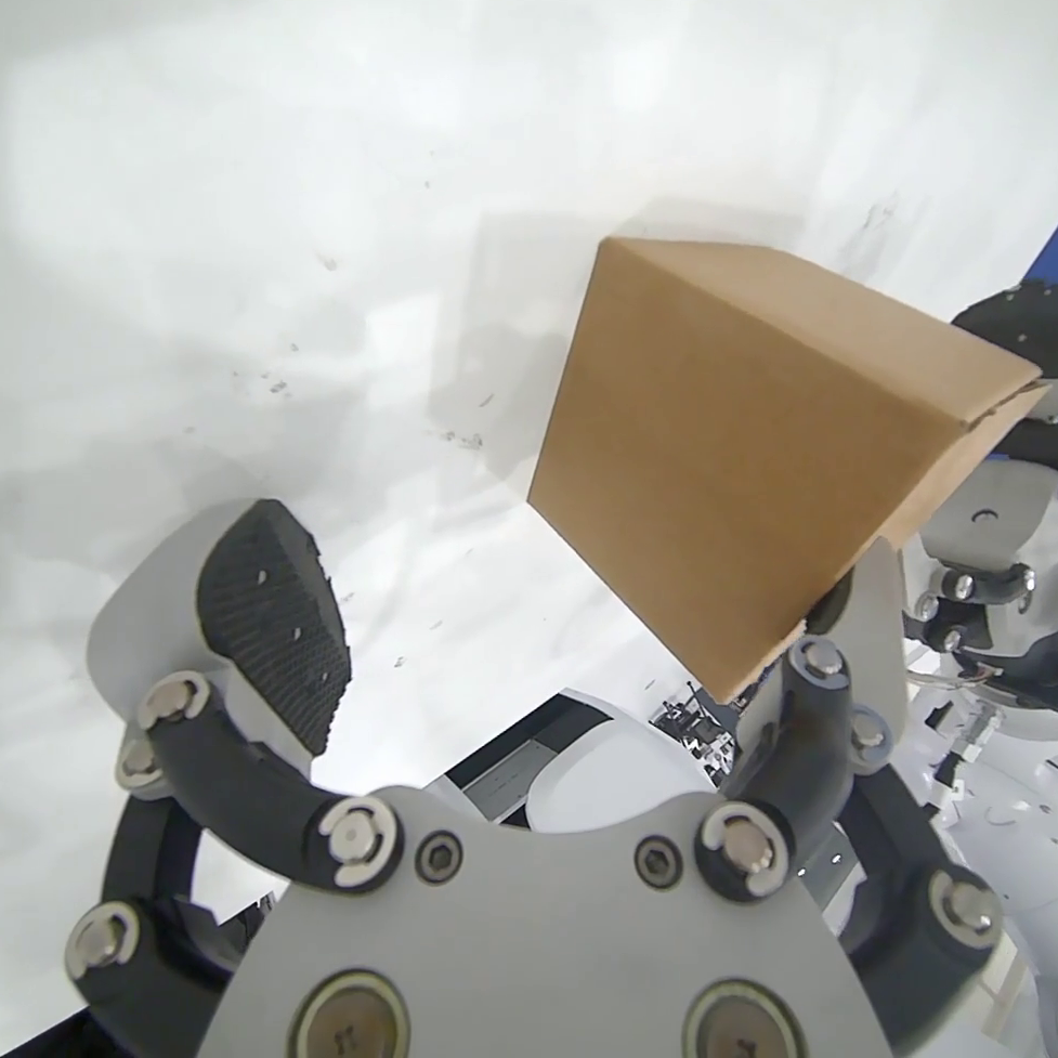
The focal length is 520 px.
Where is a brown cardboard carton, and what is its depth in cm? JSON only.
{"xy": [748, 416], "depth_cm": 10.1}
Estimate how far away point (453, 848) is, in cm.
6.0
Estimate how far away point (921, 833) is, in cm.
7.0
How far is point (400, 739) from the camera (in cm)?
21.7
